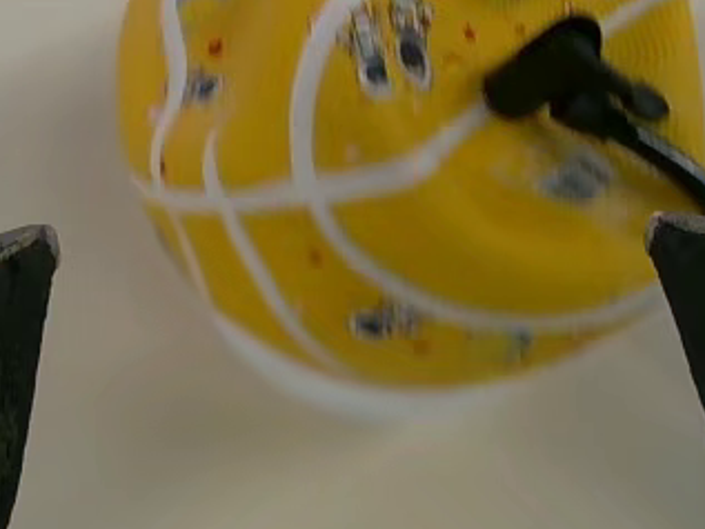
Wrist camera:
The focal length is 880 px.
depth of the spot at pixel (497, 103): 227 millimetres
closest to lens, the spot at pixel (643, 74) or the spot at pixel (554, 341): the spot at pixel (554, 341)
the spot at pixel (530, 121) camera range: 232 millimetres
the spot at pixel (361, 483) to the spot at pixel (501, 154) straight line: 95 millimetres
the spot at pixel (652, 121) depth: 230 millimetres
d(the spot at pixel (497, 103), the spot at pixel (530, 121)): 11 millimetres
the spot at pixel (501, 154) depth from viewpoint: 221 millimetres
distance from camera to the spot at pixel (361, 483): 244 millimetres
